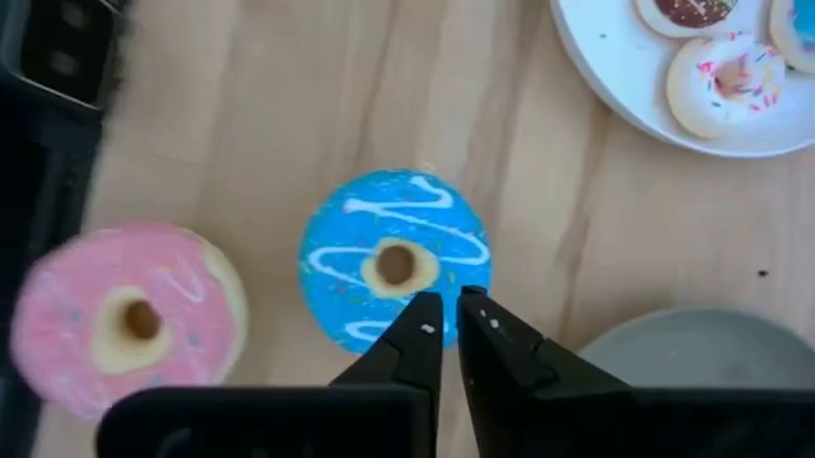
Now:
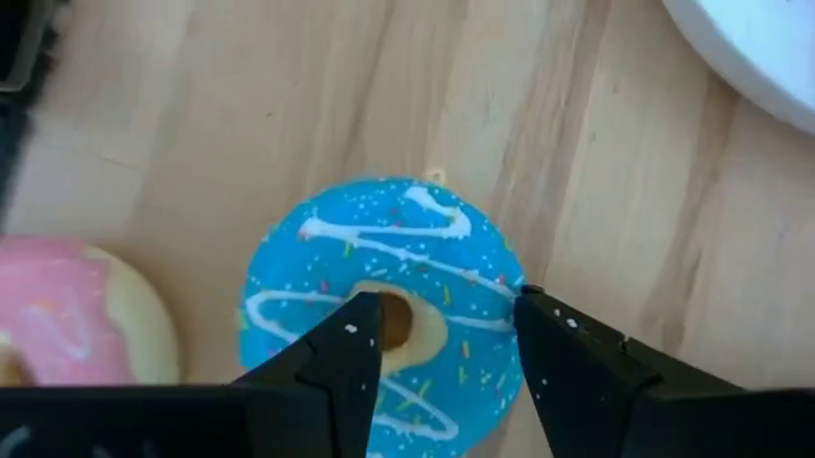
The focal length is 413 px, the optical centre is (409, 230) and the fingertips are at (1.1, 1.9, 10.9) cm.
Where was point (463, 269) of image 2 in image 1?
[448, 227]
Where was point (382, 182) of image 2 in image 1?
[393, 173]
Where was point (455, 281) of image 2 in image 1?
[443, 235]
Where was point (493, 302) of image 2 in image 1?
[467, 247]
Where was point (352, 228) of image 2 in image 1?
[378, 204]
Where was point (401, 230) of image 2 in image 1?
[409, 204]
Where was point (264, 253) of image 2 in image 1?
[319, 223]
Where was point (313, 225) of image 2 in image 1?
[354, 203]
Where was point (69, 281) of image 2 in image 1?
[178, 249]
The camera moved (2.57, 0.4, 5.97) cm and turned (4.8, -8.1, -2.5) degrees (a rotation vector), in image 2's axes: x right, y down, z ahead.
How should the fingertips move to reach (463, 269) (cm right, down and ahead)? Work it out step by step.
In image 1: (448, 227)
Lens distortion: small
Without the rotation = (448, 227) rotated by (-4.8, 8.1, 2.5) degrees = (508, 265)
Parallax in x = 508 - 463 = 45 px
Pixels from centre = 508 - 409 = 99 px
Depth = (focal length × move right - pixels from centre × move ahead) / parallax = (413 × 2.57 - 99 × 5.97) / 45 = (1061.41 - 591.03) / 45 = 470.38 / 45 = 10.5 cm
Right of the camera = (x - centre x) × depth / focal length = (463 - 409) × 10.5 / 413 = 1.4 cm
Down from the camera = (y - centre y) × depth / focal length = (269 - 230) × 10.5 / 413 = 1.0 cm
From the fingertips = (right, down, depth) - fingertips = (1.4, 1.0, 10.5) - (1.1, 1.9, 10.9) = (0.3, -0.9, -0.4) cm
Between the fingers? maybe
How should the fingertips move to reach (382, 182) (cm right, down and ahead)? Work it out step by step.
In image 1: (393, 173)
Lens distortion: small
Without the rotation = (393, 173) rotated by (-4.8, 8.1, 2.5) degrees = (453, 208)
Parallax in x = 453 - 382 = 71 px
Pixels from centre = 453 - 409 = 44 px
Depth = (focal length × move right - pixels from centre × move ahead) / parallax = (413 × 2.57 - 44 × 5.97) / 71 = (1061.41 - 262.68) / 71 = 798.73 / 71 = 11.2 cm
Right of the camera = (x - centre x) × depth / focal length = (382 - 409) × 11.2 / 413 = -0.7 cm
Down from the camera = (y - centre y) × depth / focal length = (182 - 230) × 11.2 / 413 = -1.3 cm
From the fingertips = (right, down, depth) - fingertips = (-0.7, -1.3, 11.2) - (1.1, 1.9, 10.9) = (-1.8, -3.2, 0.3) cm
Between the fingers? no
